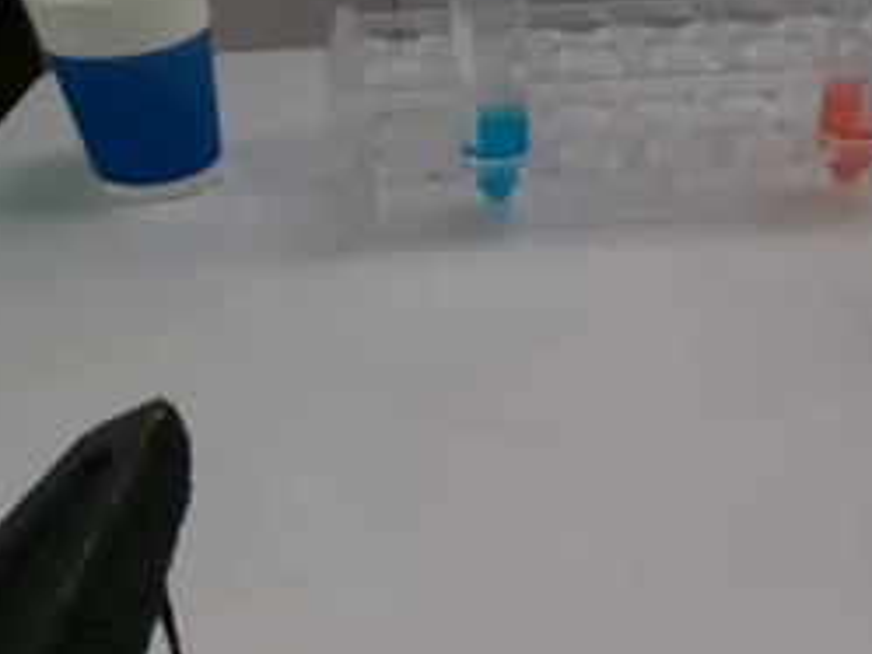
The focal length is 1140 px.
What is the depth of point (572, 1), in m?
1.328
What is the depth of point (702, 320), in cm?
41.7
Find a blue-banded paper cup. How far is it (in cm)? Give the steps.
Location: (117, 1)
Edge pixels: (57, 79), (210, 68)
Span in pixels = sqrt((210 - 57)^2 + (79 - 68)^2) = 153 px
Actual span: about 6.4 cm
Depth = focal length * actual span / span in pixels = 1140 * 6.4 / 153 = 47.7 cm
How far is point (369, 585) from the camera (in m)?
0.318
